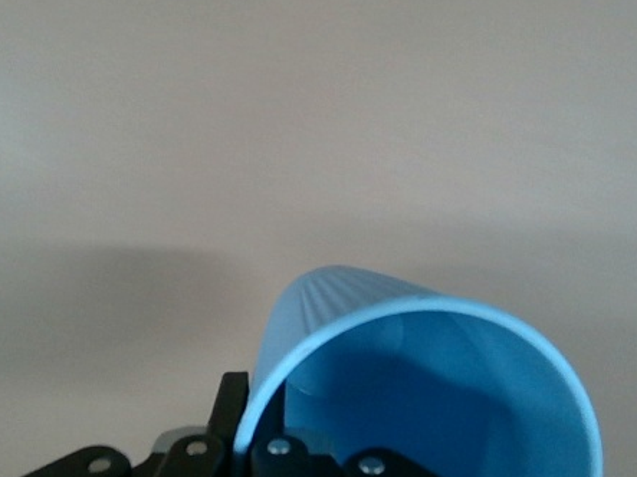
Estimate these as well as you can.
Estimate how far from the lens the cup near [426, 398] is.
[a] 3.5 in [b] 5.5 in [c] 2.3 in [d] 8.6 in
[d] 8.6 in
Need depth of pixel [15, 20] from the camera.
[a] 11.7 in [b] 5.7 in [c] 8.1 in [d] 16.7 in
[a] 11.7 in
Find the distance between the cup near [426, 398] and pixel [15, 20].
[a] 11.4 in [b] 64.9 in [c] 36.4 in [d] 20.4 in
[a] 11.4 in
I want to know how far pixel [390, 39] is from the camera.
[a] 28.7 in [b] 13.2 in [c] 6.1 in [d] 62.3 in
[b] 13.2 in
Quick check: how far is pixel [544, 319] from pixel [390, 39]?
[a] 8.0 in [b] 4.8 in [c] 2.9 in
[a] 8.0 in
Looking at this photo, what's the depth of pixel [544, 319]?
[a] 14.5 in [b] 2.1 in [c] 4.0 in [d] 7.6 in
[a] 14.5 in
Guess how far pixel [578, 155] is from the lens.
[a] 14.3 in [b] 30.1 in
[a] 14.3 in
